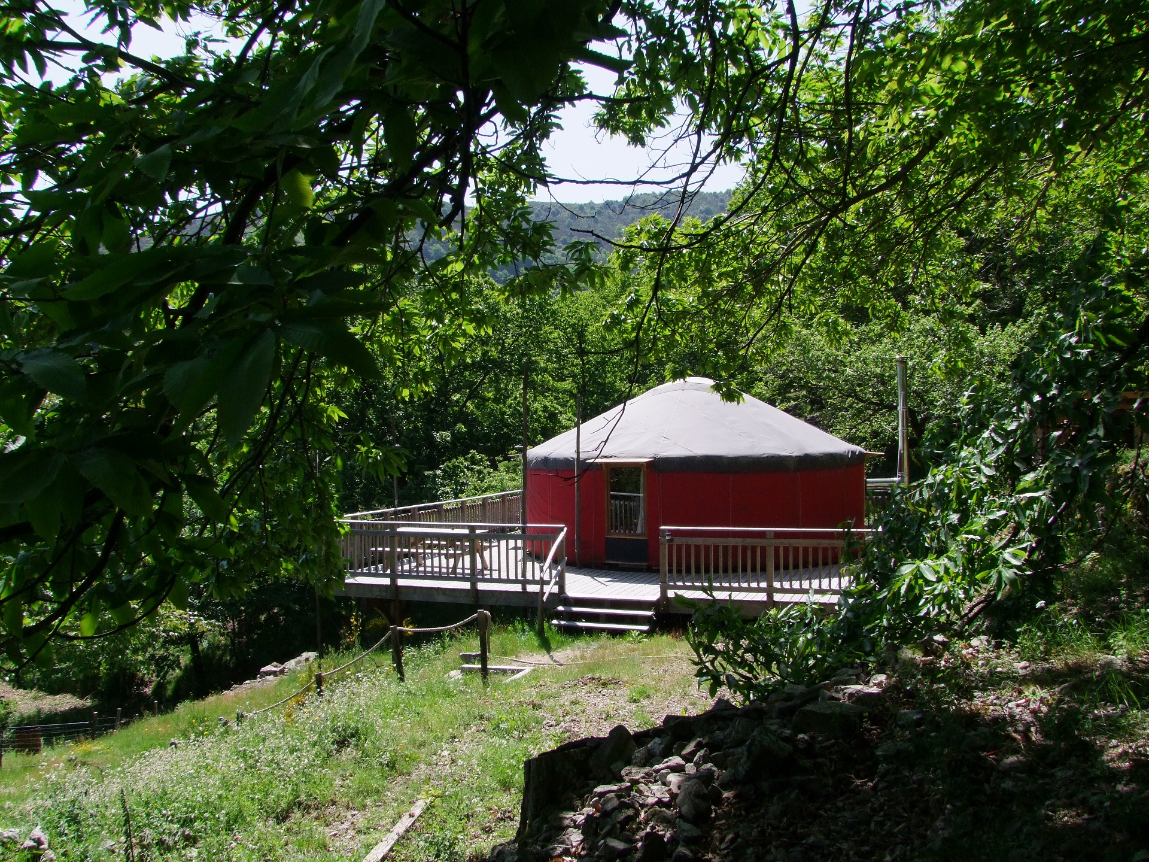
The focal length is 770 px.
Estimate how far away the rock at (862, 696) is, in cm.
353.1
